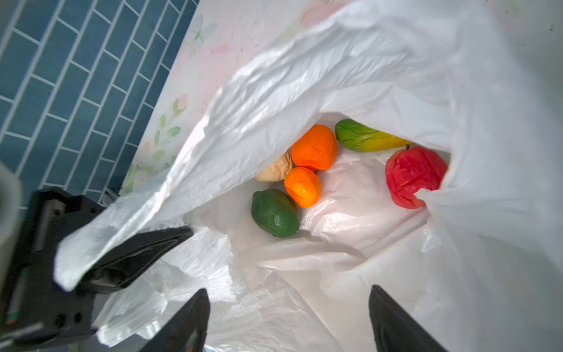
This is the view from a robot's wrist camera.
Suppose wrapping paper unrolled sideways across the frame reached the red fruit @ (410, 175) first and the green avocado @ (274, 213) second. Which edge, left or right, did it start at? Right
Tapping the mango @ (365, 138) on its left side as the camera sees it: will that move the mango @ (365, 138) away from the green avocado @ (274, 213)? Yes
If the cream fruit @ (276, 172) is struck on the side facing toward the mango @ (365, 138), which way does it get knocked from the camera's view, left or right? Left
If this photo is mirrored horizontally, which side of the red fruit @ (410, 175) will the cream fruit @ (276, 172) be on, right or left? Right
